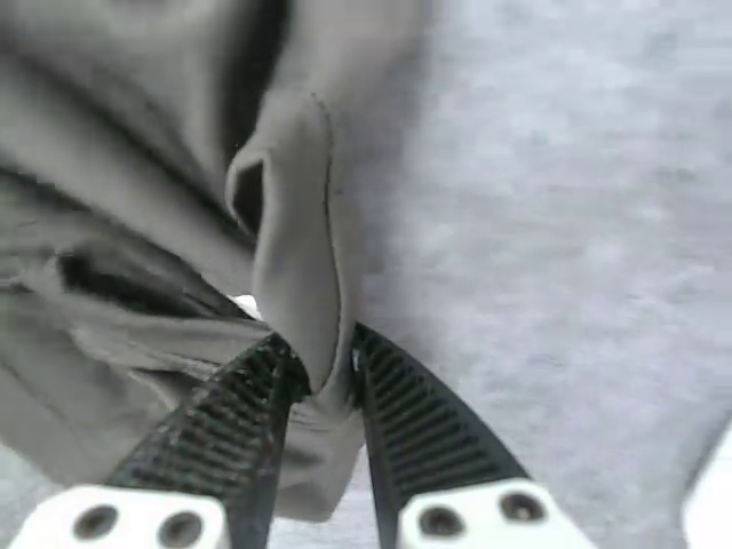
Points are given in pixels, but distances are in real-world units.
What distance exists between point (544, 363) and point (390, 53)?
0.350ft

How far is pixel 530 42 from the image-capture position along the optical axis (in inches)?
5.19

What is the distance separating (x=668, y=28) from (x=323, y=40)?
0.282 feet

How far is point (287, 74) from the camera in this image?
134 mm

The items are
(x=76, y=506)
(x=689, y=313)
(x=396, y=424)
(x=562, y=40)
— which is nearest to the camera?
(x=76, y=506)

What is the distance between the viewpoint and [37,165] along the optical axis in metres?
0.140

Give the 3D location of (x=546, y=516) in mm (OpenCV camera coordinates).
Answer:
(27, 36, 75)

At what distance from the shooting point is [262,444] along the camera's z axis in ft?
0.303

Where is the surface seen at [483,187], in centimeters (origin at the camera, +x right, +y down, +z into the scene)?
(3.5, -2.3, 14.7)

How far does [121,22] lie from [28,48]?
2.7cm

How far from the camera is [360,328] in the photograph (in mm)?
136

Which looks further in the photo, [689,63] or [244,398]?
[689,63]

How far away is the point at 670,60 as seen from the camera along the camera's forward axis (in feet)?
0.434

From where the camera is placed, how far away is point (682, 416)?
0.175m

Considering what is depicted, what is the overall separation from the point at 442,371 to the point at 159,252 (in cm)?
9.6

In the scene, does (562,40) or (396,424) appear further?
(562,40)

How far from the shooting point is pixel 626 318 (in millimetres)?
162

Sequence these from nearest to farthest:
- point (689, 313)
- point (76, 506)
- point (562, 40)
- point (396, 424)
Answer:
point (76, 506) < point (396, 424) < point (562, 40) < point (689, 313)

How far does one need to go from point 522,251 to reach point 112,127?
12.0cm

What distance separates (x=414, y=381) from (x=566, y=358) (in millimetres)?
79

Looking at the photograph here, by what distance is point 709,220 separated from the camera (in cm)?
14.8

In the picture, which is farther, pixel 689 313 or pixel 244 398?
pixel 689 313

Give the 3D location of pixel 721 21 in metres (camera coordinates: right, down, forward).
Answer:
(0.090, -0.061, 0.128)
